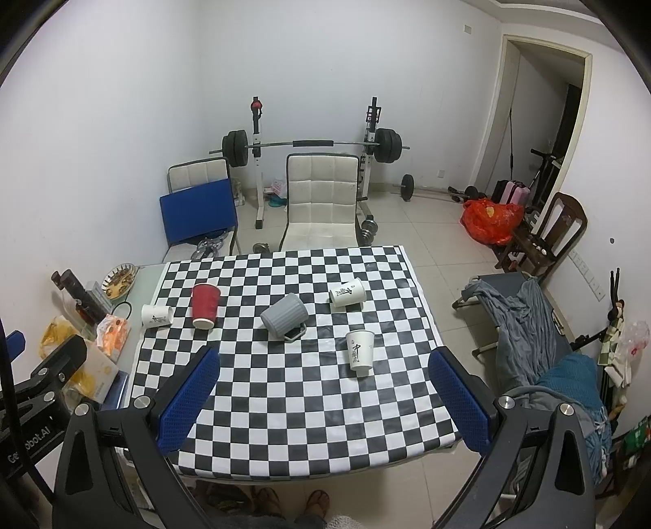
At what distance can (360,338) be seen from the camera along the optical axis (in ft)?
1.943

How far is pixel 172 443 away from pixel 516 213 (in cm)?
271.2

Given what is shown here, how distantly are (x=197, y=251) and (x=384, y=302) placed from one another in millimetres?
1088

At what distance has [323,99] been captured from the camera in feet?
6.167

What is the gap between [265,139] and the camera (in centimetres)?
207.5

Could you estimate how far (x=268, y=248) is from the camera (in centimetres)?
195.0

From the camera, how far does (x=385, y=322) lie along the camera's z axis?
701mm

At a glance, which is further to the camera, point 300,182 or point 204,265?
point 300,182

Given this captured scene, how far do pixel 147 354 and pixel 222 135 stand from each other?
211.6cm

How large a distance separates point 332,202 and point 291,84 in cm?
132.4

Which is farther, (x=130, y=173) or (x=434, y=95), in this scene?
(x=434, y=95)

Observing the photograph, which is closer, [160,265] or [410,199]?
[160,265]

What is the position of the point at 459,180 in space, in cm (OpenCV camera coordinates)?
(173.7, -122.5, 272.3)

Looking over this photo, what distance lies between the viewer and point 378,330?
2.237 feet

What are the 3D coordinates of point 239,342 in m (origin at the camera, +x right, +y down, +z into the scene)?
(-0.230, 0.180, 0.638)

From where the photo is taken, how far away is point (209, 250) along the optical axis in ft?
4.346

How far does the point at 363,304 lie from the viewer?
0.743 metres
